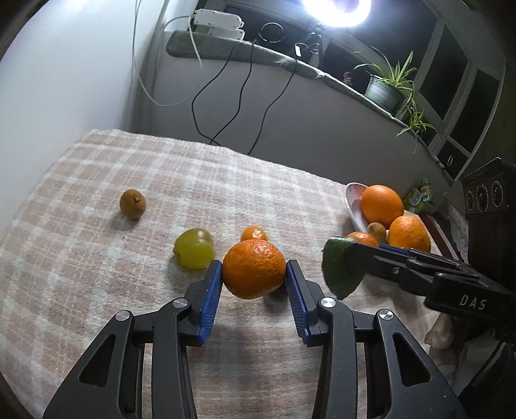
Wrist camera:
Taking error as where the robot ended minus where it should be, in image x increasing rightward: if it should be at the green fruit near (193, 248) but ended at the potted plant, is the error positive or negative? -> Positive.
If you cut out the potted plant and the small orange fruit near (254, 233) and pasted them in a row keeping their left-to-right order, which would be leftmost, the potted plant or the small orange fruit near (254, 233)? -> The small orange fruit.
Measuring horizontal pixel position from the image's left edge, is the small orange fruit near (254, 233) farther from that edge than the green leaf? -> No.
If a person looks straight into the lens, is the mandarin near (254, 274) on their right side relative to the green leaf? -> Yes.
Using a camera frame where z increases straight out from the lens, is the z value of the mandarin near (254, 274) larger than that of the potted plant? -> No.
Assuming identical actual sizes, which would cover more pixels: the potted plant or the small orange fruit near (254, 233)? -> The small orange fruit.
